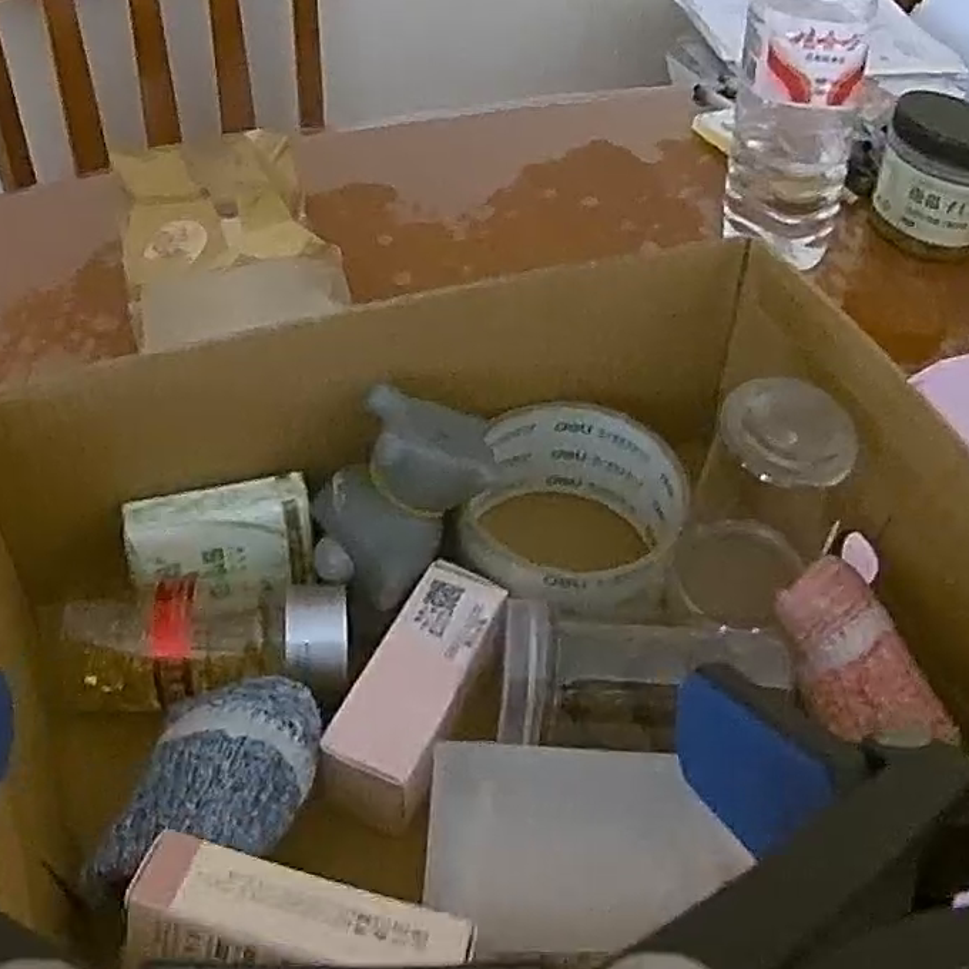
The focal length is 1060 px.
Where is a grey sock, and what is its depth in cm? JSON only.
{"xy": [224, 777], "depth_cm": 26.6}
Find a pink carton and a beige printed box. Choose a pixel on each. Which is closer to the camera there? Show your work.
Pink carton: at (412, 698), depth ≈ 30.9 cm
Beige printed box: at (288, 912), depth ≈ 22.3 cm
Comparison: 22.3 < 30.9
Closer: beige printed box
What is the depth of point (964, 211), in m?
0.516
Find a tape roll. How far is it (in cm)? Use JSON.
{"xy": [573, 499], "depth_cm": 41.2}
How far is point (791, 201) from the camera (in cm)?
50.4
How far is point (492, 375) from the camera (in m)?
0.367
